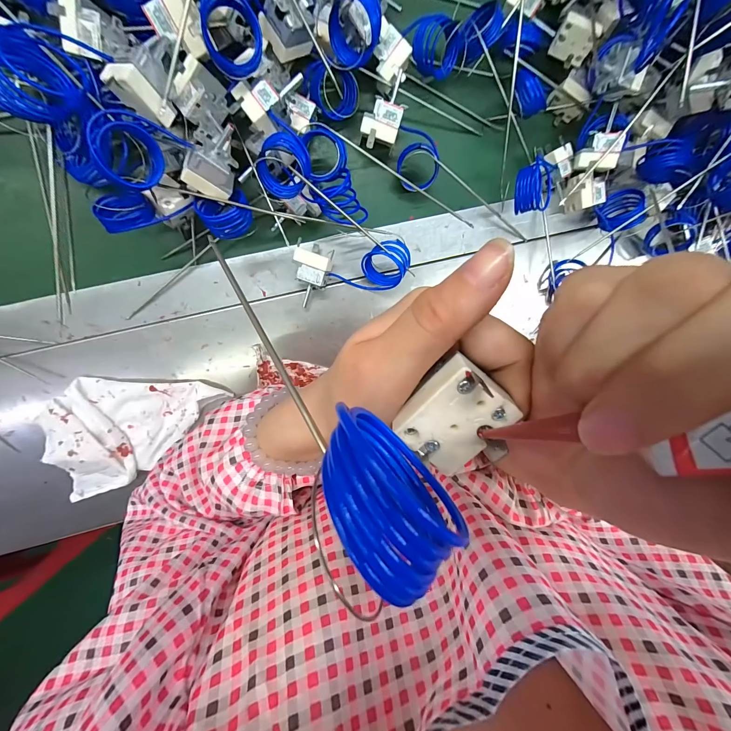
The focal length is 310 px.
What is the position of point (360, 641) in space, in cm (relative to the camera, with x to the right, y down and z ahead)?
(-0.2, 12.3, 13.8)

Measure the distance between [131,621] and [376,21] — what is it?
1.425 feet

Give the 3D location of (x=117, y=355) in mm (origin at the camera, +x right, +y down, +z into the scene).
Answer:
(-265, -10, 333)

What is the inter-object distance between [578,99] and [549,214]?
0.107 metres

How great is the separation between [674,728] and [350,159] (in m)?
0.439

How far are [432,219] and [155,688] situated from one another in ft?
1.325

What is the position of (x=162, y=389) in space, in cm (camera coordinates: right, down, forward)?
(-21.8, 2.6, 33.4)

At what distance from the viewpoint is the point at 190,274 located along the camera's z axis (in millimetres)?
329

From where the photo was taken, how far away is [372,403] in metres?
0.108

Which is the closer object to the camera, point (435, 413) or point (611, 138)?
point (435, 413)

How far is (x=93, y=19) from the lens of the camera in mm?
222

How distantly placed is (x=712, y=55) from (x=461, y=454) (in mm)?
432

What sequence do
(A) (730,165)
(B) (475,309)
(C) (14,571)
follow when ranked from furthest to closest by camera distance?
(C) (14,571), (A) (730,165), (B) (475,309)

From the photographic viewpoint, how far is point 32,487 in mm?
353

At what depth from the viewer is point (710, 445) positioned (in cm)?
6.2

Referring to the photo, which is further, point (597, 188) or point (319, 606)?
point (597, 188)

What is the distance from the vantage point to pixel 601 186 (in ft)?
1.099

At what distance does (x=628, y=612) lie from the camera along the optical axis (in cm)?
14.3

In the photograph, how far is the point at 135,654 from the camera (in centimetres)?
13.2

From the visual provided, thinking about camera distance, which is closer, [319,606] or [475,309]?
[475,309]

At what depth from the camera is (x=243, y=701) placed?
0.396ft

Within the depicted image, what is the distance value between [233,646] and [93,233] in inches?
14.17

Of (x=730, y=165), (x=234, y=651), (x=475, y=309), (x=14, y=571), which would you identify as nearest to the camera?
(x=475, y=309)
